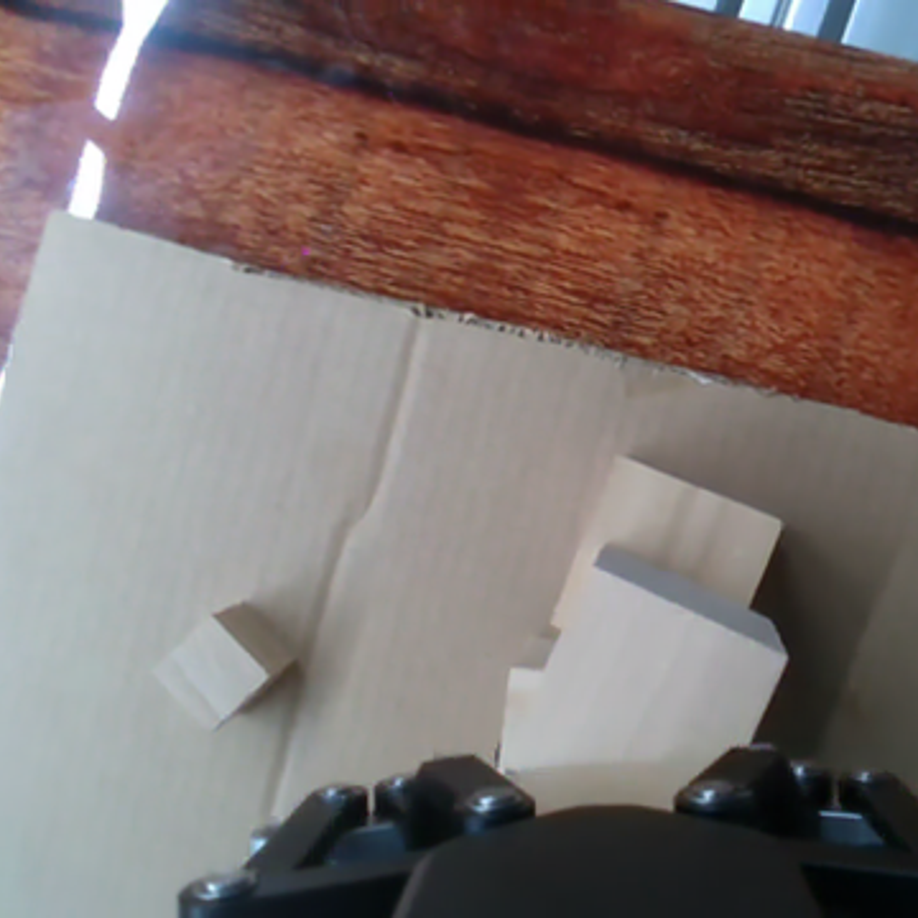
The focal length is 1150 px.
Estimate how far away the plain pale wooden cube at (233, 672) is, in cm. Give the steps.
Real span ≈ 3.2 cm
Edge pixels: (194, 632), (257, 696)
Span in the image = sqrt((257 - 194)^2 + (696 - 632)^2) = 90 px
Depth = focal length * real span / span in the image = 1150 * 3.2 / 90 = 40.9 cm
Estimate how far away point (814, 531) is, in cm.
43.1
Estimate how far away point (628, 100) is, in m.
0.439
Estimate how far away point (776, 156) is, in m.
0.437
